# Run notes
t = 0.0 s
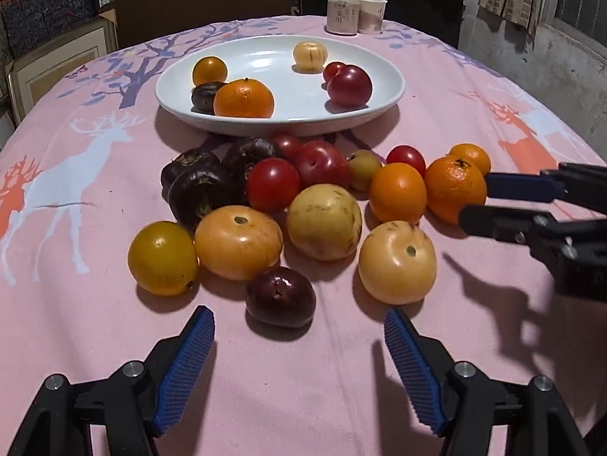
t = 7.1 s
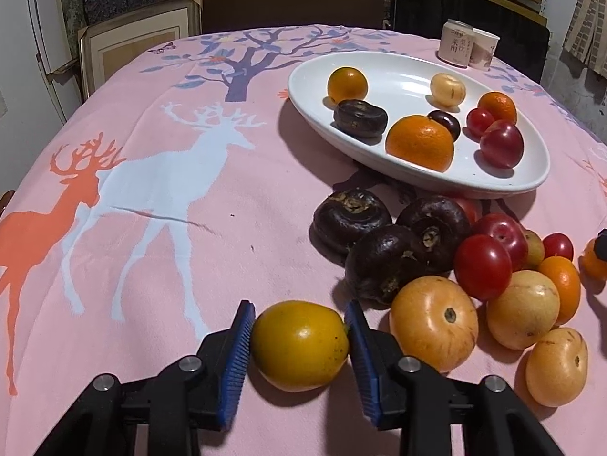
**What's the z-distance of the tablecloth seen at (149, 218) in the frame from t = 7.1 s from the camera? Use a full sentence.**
The tablecloth seen at (149, 218) in the frame from t = 7.1 s sits 172 millimetres from the camera.

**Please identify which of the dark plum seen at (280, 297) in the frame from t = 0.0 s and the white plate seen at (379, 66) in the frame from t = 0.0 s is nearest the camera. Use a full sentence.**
Of the dark plum seen at (280, 297) in the frame from t = 0.0 s and the white plate seen at (379, 66) in the frame from t = 0.0 s, nearest the camera position is the dark plum.

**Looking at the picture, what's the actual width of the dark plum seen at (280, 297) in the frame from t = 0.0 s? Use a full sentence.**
To grasp the dark plum seen at (280, 297) in the frame from t = 0.0 s, the gripper must open about 31 millimetres.

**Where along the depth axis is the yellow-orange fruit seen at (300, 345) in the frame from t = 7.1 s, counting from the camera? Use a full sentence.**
The camera sees the yellow-orange fruit seen at (300, 345) in the frame from t = 7.1 s at a depth of 95 millimetres.

